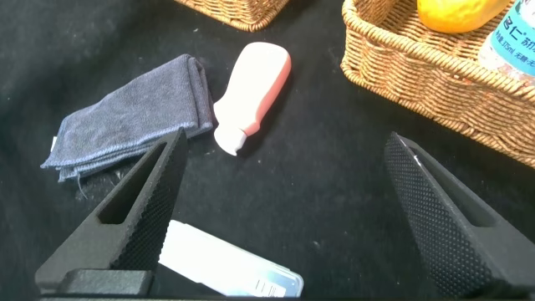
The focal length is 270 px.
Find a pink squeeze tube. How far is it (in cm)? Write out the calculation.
Position in the image: (262, 66)
Opposite edges: (220, 146), (274, 45)
Apparent span = √((274 - 220)² + (146 - 45)²) = 115 px
Real span ≈ 11.3 cm
Distance = focal length · real span / apparent span = 270 · 11.3 / 115 = 26.5 cm
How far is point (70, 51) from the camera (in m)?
0.39
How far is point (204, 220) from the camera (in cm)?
24.4
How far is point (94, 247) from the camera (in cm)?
7.2
